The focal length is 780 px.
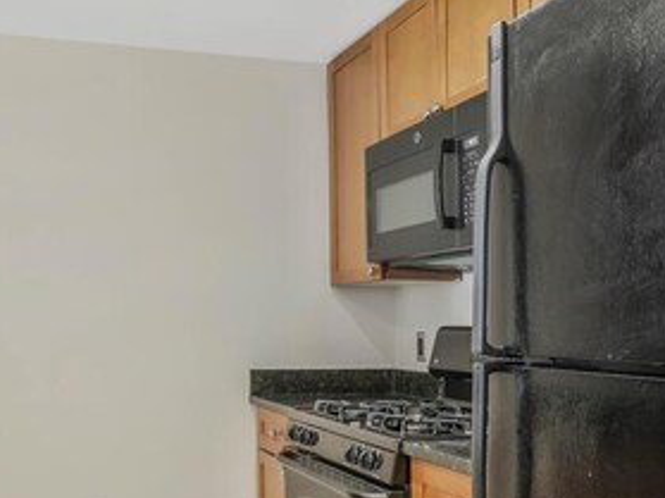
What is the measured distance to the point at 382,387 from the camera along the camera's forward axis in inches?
130

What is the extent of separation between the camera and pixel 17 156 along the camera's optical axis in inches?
112

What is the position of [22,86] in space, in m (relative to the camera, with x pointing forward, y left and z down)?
(2.89, 1.18, -0.62)

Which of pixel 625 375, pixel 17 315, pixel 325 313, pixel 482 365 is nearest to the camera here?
pixel 625 375

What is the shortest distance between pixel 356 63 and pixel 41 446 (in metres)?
1.91

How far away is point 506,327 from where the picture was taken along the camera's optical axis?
4.24 feet

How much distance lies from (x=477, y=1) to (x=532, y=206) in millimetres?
1283

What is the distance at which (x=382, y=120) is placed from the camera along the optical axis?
114 inches

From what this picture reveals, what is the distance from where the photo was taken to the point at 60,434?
110 inches

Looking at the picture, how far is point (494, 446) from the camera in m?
1.31

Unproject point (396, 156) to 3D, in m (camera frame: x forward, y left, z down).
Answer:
(2.59, -0.19, -0.29)

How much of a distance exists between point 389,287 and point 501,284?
2.04 m

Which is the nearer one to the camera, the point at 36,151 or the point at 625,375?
the point at 625,375

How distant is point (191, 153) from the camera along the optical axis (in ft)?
10.3

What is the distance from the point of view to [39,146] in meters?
2.89

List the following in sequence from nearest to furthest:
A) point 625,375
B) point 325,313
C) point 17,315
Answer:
point 625,375
point 17,315
point 325,313

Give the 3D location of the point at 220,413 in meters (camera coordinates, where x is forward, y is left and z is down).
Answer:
(3.07, 0.45, 0.67)

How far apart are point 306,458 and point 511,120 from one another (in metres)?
1.47

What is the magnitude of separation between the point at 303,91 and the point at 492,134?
2.07m

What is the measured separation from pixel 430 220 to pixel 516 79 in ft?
3.52

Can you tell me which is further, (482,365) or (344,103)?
(344,103)

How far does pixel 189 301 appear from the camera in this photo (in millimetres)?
3063
